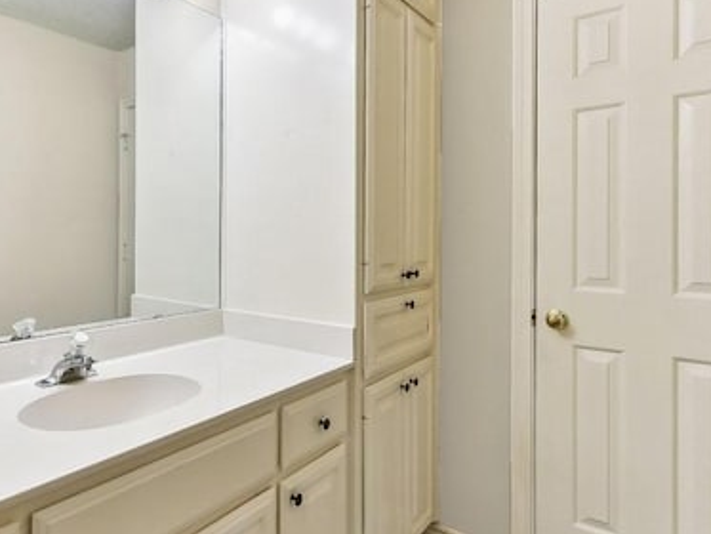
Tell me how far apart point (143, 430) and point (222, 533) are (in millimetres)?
316

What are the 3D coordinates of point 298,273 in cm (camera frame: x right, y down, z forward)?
(-19, 2, 166)

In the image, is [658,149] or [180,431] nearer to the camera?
[180,431]

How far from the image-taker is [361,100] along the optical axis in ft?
5.04

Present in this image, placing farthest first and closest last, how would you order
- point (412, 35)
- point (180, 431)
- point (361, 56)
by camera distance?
point (412, 35)
point (361, 56)
point (180, 431)

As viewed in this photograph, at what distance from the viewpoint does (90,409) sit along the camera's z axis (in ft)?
4.06

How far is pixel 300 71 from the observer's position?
5.32 ft

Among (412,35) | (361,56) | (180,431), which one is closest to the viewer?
(180,431)

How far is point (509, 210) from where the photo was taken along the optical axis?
1.95 meters

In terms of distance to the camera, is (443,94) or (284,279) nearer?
(284,279)

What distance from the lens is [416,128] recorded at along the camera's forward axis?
1.85 metres

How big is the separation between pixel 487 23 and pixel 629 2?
421 millimetres

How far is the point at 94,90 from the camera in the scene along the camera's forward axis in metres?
1.43

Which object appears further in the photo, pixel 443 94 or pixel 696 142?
pixel 443 94

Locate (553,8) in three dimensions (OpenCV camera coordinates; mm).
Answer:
(625, -848, 1838)

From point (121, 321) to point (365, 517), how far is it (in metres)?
0.93

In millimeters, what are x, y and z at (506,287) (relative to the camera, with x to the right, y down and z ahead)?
(500, 64, 1976)

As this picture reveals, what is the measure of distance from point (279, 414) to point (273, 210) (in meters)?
0.69

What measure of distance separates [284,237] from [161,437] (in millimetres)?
862

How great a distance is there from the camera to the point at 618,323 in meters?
1.81

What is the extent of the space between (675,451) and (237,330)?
135cm

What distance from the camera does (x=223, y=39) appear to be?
1771 millimetres

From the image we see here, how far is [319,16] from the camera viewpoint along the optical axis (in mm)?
1571
